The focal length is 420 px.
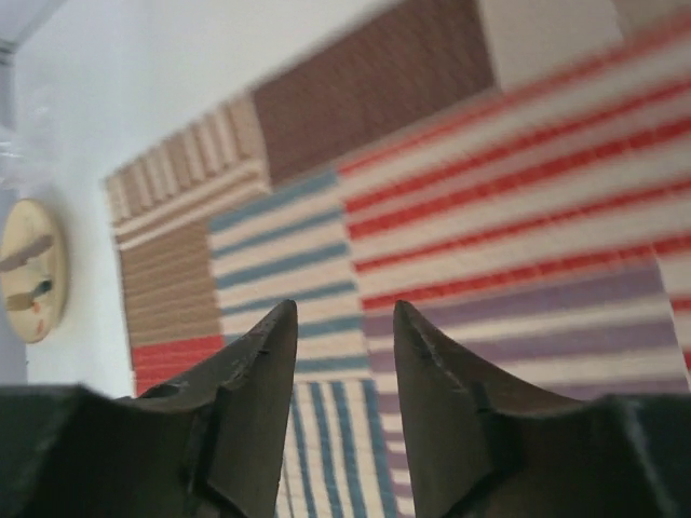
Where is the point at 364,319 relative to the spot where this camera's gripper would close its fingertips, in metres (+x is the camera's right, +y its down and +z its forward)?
(0.012, 0.024, 0.134)

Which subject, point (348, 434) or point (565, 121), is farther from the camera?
point (348, 434)

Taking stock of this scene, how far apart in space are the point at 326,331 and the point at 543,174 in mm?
173

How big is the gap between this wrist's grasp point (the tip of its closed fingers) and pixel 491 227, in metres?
0.12

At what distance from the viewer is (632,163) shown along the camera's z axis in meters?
0.19

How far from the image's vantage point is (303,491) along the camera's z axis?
1.048 feet

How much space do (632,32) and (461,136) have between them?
0.09 m

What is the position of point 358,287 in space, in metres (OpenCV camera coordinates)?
(0.007, 0.019, 0.285)

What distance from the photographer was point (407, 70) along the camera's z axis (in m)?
0.26

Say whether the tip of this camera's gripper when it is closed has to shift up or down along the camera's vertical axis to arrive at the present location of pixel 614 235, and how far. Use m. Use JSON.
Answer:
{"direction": "up", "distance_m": 0.028}

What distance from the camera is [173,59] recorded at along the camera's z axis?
0.41 m

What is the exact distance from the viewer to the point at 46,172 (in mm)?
587

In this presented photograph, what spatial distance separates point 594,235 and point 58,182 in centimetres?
63.2

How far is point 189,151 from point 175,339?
0.18 m

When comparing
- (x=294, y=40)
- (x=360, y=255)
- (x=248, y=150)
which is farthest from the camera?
(x=248, y=150)

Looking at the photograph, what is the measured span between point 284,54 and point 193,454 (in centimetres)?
32.4

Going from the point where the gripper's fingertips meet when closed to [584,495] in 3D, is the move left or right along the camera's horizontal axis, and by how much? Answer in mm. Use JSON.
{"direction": "right", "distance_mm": 24}

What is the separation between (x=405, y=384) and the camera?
123 mm

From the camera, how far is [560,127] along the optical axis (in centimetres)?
21.2

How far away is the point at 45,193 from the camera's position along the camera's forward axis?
0.59 meters

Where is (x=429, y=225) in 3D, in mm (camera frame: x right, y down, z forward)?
(48, -20, 255)

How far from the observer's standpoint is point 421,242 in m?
0.26

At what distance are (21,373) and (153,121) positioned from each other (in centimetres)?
53.6

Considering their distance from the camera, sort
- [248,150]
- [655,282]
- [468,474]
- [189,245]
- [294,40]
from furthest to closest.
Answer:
[189,245]
[248,150]
[294,40]
[655,282]
[468,474]

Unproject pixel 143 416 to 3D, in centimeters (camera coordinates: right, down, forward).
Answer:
(-2.0, 1.5, 4.1)

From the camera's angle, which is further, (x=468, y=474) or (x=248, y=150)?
(x=248, y=150)

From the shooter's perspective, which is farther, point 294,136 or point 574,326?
point 294,136
